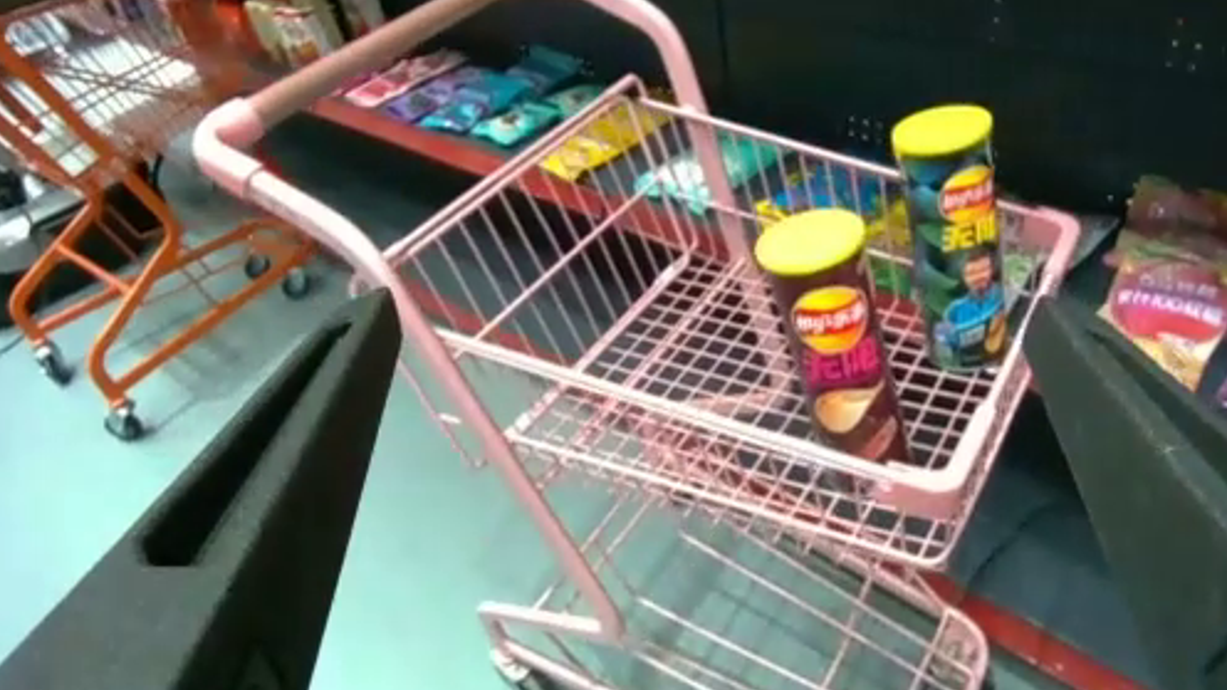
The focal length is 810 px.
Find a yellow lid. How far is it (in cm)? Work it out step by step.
Location: (810, 243)
Endpoints: (755, 255), (863, 228)
Size in the image = sqrt((863 - 755)^2 + (255 - 228)^2) = 111 px
Actual size: about 6.8 cm
Distance from the camera = focal length * actual size / size in the image = 810 * 6.8 / 111 = 49.6 cm
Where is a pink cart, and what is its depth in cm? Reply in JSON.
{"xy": [743, 542], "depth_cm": 124.5}
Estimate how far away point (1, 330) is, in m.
2.14
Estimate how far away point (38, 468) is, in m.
1.71
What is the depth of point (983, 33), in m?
0.95
